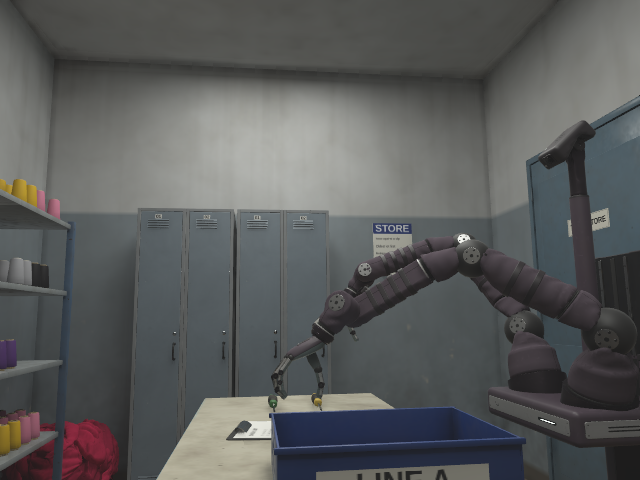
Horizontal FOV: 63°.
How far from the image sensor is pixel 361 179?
3975 millimetres

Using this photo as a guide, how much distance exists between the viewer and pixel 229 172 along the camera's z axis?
3.853m

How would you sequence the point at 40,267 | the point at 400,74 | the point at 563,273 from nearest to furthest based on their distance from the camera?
1. the point at 40,267
2. the point at 563,273
3. the point at 400,74

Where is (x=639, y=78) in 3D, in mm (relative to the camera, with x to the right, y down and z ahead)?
(1542, -780, 2510)

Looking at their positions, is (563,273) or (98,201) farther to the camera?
(98,201)

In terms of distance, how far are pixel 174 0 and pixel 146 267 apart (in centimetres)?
163.1

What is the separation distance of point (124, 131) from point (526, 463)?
365.9 centimetres

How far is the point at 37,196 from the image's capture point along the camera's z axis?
8.612 feet

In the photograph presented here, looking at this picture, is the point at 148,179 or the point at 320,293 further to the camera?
the point at 148,179

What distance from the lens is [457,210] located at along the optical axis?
403.6 cm

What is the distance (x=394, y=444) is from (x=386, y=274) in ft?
3.346

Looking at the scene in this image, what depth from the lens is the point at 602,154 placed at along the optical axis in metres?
2.777

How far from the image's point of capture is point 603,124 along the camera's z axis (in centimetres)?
277.7

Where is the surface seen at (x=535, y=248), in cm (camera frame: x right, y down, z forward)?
(142.1, 5.6, 342.7)

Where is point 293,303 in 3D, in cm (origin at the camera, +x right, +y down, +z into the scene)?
(-16.9, 40.5, 331.7)

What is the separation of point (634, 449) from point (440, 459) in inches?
33.92

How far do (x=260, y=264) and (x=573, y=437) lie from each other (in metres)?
2.384

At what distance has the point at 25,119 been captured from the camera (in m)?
3.337

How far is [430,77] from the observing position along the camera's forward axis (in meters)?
4.176

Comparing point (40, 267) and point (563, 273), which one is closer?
point (40, 267)

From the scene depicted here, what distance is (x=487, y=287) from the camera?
167.9cm

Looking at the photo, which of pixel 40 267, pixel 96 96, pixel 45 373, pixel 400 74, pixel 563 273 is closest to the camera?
pixel 40 267

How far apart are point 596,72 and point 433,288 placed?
180.1cm
